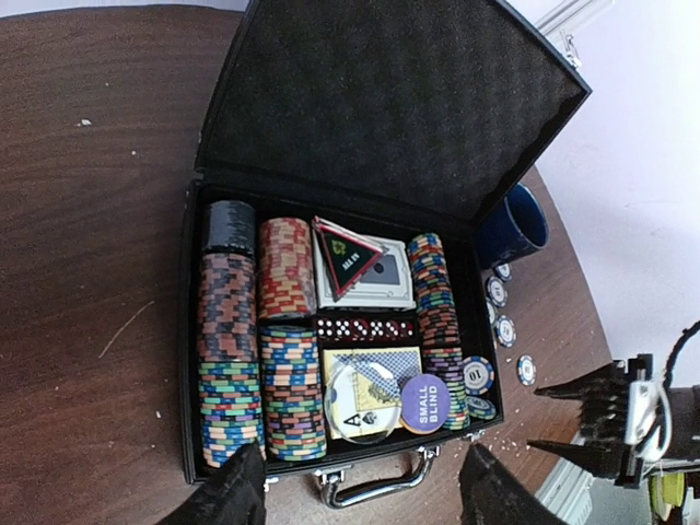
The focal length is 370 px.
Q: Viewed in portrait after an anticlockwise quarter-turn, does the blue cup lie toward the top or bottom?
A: top
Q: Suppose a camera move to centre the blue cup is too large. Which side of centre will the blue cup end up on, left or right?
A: left
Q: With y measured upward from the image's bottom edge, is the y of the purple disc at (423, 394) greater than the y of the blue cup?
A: no
